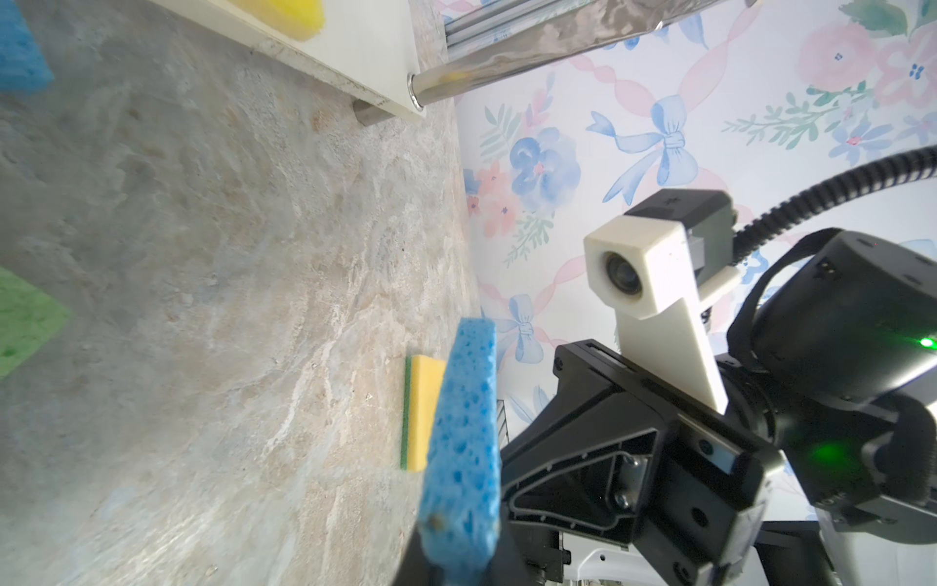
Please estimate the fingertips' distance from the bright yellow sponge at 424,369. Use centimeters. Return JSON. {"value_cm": 28.9}
